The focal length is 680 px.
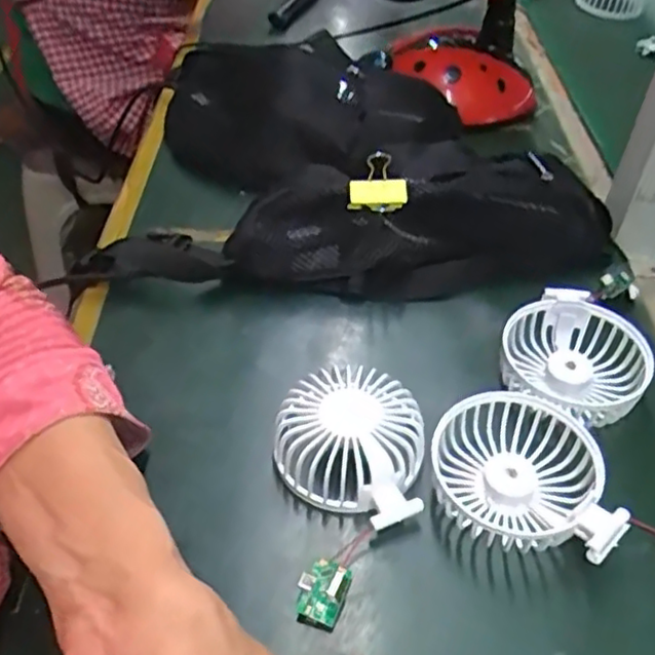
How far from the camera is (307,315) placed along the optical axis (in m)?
0.488

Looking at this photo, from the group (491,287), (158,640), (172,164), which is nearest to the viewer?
(158,640)

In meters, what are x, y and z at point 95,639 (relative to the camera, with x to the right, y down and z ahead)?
(-0.084, 0.113, 0.249)

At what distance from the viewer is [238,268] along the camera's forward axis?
0.511 m

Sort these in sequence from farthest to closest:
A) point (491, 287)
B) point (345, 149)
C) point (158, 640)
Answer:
point (345, 149) > point (491, 287) > point (158, 640)

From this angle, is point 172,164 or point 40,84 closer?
point 172,164

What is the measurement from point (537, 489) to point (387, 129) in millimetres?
326

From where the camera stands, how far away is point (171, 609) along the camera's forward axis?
242 mm

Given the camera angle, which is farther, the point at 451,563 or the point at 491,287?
the point at 491,287

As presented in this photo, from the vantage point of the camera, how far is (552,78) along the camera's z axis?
0.774 metres

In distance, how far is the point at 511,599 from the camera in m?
0.351

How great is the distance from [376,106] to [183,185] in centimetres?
19.9

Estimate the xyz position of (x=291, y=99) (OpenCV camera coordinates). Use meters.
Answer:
(-0.032, -0.201, 0.603)

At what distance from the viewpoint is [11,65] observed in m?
1.007

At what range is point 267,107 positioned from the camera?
618 mm

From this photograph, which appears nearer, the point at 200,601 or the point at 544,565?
the point at 200,601

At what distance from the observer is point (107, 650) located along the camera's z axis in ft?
0.806

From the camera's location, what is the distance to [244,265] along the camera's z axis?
0.509 m

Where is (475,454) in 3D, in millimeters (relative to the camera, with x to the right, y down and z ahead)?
(85, 73, 393)

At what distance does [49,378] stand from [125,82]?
2.412 ft

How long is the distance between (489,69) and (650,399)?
370 millimetres

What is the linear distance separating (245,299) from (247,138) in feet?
0.628

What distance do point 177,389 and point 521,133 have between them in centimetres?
43.9
